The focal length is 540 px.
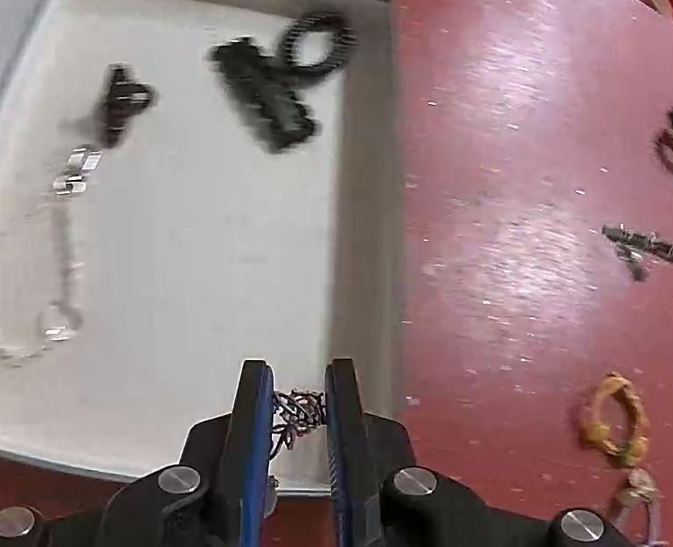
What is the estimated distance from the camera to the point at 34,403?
8.35 inches

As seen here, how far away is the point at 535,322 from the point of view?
0.993 ft

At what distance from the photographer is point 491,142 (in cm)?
34.0

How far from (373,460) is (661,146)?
443 mm

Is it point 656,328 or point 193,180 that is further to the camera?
point 656,328

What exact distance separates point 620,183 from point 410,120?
0.177 metres

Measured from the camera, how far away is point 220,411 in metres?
0.237

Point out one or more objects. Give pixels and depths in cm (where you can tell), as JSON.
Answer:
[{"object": "black bead bracelet", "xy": [318, 38]}, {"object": "small black clip", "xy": [120, 94], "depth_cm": 24.8}, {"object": "white tray", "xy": [189, 268], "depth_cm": 25.3}, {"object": "small tangled dark chain", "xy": [294, 418]}, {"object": "pearl strand", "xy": [26, 293]}]

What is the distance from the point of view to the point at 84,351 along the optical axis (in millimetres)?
226

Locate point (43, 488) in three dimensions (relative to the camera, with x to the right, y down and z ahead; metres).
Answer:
(-0.130, 0.100, 0.205)

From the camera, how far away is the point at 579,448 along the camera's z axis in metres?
0.285

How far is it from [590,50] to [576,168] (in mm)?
147

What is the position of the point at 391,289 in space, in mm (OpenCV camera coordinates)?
(26, 8, 252)

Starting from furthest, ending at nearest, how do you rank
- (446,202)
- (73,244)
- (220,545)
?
1. (446,202)
2. (73,244)
3. (220,545)

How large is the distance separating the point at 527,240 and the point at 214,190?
190 mm

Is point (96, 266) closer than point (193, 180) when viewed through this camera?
Yes

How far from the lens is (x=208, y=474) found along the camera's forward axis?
0.079 meters

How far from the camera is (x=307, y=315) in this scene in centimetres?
26.3
